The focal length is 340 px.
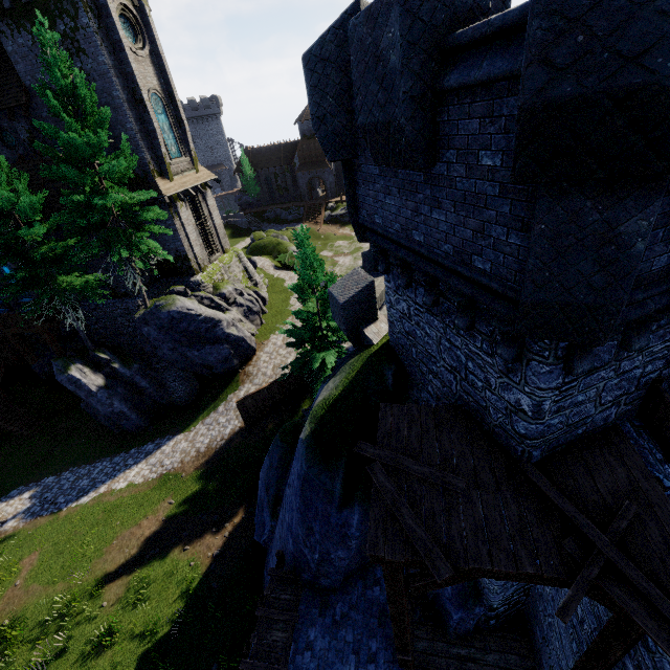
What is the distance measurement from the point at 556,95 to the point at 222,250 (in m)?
28.6

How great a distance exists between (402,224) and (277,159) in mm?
61025

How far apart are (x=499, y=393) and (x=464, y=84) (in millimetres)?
4332

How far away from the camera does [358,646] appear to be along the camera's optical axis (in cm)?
786

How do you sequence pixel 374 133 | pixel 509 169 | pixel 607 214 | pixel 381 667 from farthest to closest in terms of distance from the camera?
pixel 381 667 → pixel 374 133 → pixel 509 169 → pixel 607 214

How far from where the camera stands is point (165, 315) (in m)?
20.1

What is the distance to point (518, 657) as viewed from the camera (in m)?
9.19

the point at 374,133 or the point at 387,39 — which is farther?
the point at 374,133

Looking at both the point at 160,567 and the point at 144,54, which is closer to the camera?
the point at 160,567

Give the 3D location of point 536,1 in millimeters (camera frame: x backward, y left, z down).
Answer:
(-2186, -1315, -2175)

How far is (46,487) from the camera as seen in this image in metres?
21.0

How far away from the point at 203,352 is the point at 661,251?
22.5 m

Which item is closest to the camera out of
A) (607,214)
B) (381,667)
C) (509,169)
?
(607,214)

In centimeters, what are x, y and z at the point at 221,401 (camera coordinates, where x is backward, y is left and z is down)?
(-2330, 790, 462)

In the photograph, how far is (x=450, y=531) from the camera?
489 centimetres

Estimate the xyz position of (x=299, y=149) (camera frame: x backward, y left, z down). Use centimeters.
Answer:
(-5419, 567, -3006)

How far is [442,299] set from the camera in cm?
630

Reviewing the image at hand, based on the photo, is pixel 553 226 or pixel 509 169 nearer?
pixel 553 226

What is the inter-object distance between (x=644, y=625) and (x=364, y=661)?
20.9 ft

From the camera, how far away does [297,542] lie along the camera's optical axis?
896 cm

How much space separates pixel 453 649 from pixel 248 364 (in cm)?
1920

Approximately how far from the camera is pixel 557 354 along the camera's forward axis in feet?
14.3

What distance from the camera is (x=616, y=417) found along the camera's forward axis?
5.82m
